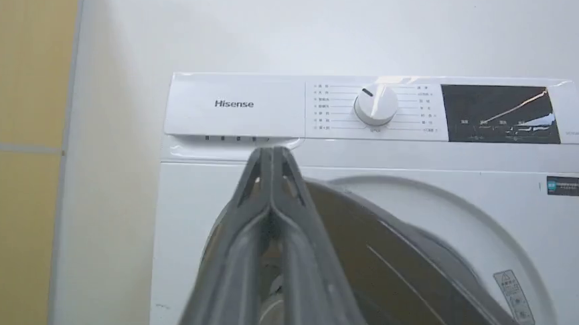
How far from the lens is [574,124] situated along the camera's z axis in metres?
0.46

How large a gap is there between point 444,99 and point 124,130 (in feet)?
2.89

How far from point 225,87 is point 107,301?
838 mm

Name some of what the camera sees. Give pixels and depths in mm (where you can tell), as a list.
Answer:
- washing machine (233, 104): 495 mm
- door (401, 293)

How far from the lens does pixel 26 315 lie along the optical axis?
34.34 inches

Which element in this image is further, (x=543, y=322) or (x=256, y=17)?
(x=256, y=17)

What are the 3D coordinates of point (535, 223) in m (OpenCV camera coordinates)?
(0.328, 0.082, 0.447)

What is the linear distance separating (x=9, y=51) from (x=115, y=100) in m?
0.29

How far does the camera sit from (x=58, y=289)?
38.36 inches

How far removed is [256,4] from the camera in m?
0.97

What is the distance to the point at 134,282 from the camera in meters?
0.97

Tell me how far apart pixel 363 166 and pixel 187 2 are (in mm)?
838

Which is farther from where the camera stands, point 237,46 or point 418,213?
point 237,46

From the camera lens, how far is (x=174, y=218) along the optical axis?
18.11 inches

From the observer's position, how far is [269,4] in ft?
3.17

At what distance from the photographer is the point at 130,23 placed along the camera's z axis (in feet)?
3.23

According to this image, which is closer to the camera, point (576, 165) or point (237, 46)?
point (576, 165)

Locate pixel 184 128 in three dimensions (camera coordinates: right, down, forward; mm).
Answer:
(-162, -53, 492)
